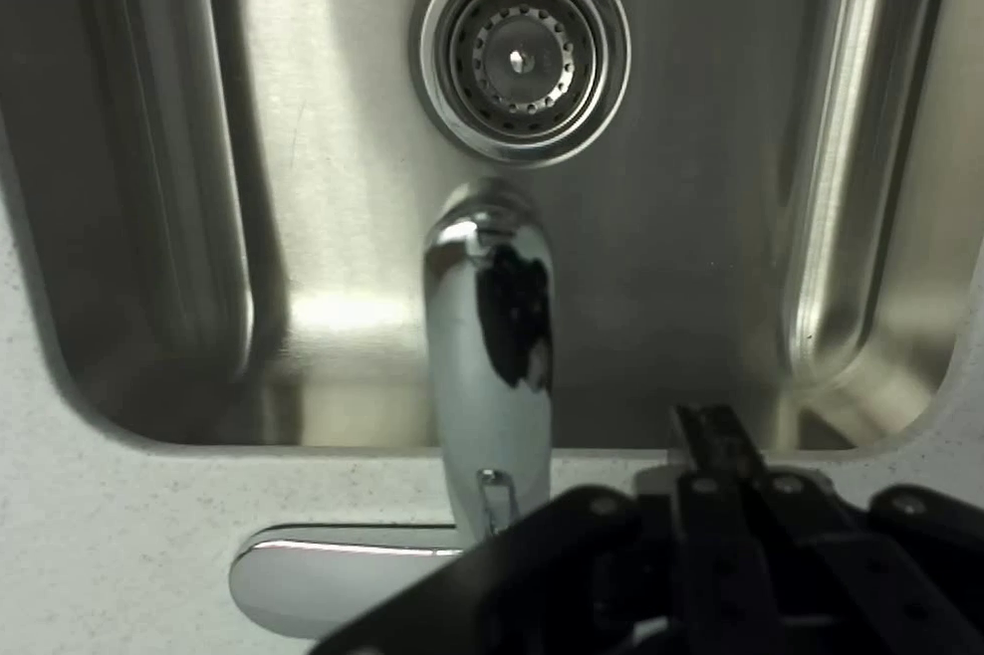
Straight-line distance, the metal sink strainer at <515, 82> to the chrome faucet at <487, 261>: 31.7 centimeters.
